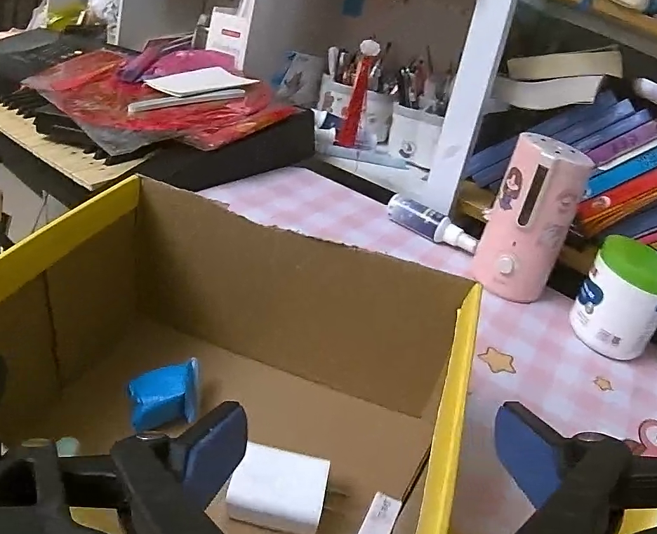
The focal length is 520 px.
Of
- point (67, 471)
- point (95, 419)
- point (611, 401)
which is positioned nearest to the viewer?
point (67, 471)

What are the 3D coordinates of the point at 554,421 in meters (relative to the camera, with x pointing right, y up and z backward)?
(0.177, -0.121, -0.372)

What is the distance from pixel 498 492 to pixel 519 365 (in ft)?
0.475

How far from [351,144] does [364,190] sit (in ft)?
0.239

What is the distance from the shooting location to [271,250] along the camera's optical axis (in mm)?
324

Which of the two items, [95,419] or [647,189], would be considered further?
[647,189]

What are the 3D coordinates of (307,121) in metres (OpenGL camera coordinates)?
(-0.031, 0.205, -0.721)

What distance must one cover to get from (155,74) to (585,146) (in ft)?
2.017

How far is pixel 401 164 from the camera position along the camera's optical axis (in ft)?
2.584

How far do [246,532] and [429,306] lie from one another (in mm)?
167

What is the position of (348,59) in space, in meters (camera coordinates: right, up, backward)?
(0.030, 0.353, -0.844)

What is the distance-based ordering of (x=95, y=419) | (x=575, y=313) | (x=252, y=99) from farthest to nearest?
1. (x=252, y=99)
2. (x=575, y=313)
3. (x=95, y=419)

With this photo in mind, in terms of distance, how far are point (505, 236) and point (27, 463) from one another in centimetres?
48.3

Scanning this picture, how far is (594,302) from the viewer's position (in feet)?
1.495

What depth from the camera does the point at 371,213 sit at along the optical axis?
629 mm

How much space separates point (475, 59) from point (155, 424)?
18.99 inches

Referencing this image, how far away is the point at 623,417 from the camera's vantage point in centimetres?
38.6

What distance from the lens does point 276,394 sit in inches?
13.74

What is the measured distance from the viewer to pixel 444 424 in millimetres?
209

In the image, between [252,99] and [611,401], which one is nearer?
[611,401]

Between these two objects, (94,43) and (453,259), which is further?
(94,43)

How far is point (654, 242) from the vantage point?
1.798ft

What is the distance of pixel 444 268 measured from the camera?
550 millimetres
